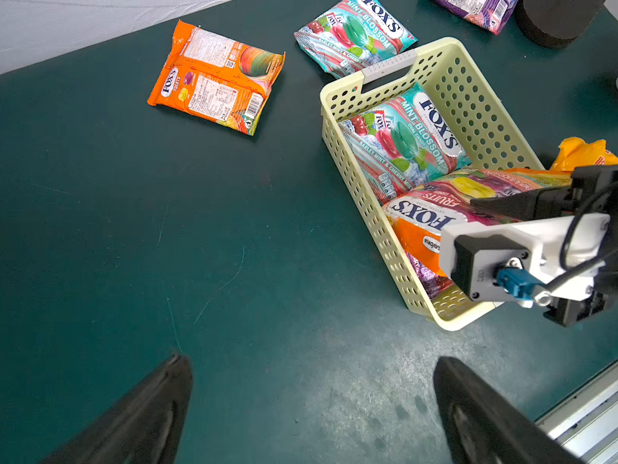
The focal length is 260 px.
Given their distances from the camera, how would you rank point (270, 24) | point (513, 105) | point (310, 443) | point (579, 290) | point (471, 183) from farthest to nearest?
point (270, 24) > point (513, 105) > point (310, 443) > point (471, 183) > point (579, 290)

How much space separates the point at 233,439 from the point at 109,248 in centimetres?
30.8

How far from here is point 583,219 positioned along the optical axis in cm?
18.0

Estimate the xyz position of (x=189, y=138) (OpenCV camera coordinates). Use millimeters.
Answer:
(-190, -139, 412)

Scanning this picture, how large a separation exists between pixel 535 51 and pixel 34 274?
84.7cm

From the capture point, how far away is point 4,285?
402mm

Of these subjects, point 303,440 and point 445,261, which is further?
point 303,440

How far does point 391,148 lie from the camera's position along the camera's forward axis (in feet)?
1.195

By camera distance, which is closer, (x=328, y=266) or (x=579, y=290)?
(x=579, y=290)

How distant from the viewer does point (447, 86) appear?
378mm

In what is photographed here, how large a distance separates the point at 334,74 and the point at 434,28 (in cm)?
18.9

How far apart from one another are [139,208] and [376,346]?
39.3 centimetres

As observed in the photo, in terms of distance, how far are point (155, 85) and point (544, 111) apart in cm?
60.7

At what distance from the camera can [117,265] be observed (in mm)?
390

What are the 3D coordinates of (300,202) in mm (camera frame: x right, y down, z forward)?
(-13, -41, 382)

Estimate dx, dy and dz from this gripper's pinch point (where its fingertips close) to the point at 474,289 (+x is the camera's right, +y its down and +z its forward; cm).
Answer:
(11.8, -0.9, 9.0)

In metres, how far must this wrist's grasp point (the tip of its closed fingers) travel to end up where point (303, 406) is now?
0.293

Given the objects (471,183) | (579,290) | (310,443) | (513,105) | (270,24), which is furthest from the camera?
(270,24)

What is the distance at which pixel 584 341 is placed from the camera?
32.8cm

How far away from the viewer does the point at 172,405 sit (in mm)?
88

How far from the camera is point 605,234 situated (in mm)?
179

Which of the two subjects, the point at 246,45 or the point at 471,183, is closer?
the point at 471,183

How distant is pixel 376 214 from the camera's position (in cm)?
30.9

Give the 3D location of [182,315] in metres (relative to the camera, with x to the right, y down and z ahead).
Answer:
(-0.178, 0.110, 0.371)

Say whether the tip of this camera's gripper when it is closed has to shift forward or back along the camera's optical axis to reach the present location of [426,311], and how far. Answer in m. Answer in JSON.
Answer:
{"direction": "forward", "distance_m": 0.191}

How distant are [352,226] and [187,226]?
24.3 cm

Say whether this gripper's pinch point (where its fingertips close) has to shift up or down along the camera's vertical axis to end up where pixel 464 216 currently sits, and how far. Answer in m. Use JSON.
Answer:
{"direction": "up", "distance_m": 0.062}
